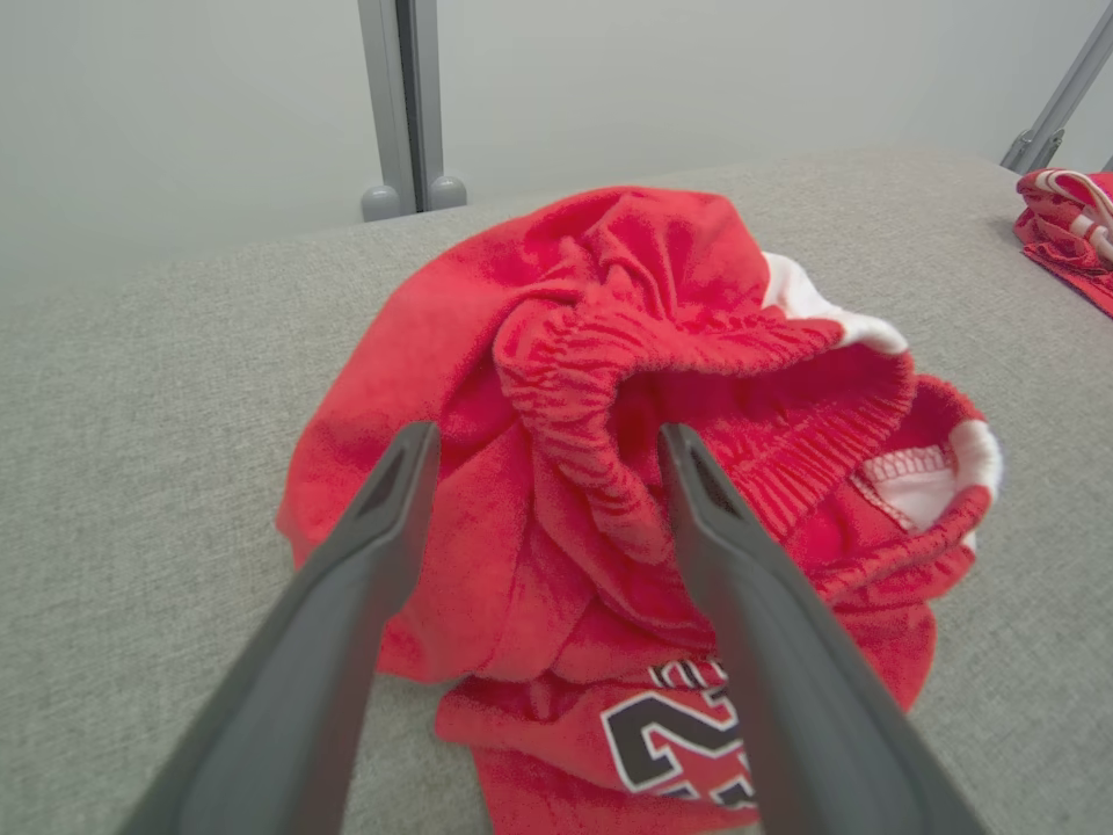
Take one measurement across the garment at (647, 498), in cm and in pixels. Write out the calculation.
Physical span ≈ 13.0 cm
Opposite edges: (408, 677), (886, 322)
Span in pixels = √((886 - 408)² + (677 - 322)²) = 595 px
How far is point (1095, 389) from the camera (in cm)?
24.5
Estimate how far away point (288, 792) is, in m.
0.052
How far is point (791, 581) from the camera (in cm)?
7.0
